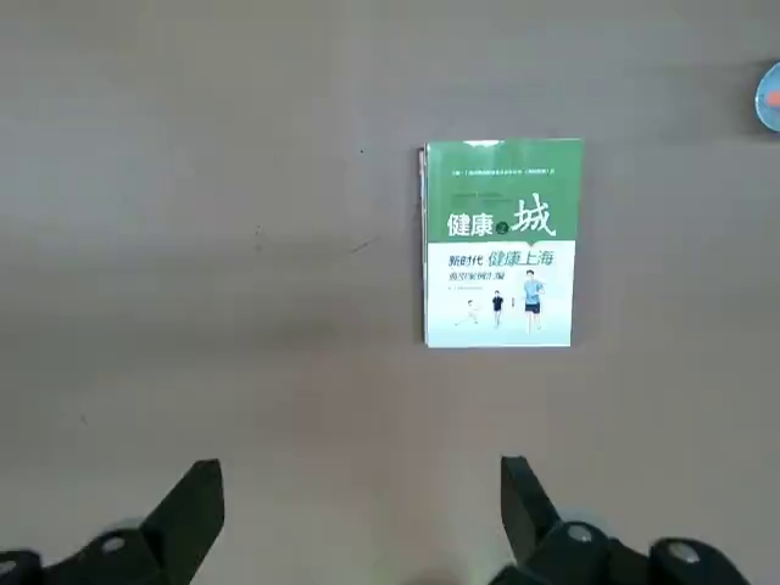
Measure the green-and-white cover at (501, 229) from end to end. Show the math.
True size ≈ 23.9 cm
Endpoints: (501, 140), (501, 346)
Size in pixels = 346 − 140 = 206 px
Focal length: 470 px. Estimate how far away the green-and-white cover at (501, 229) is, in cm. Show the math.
Distance = focal length × true size ÷ size in pixels = 470 × 23.9 ÷ 206 = 54.5 cm
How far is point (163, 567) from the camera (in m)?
0.11
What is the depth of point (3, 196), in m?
0.57
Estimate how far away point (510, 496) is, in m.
0.13
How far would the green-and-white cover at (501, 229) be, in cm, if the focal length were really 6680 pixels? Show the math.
Distance = focal length × true size ÷ size in pixels = 6680 × 23.9 ÷ 206 = 775.0 cm
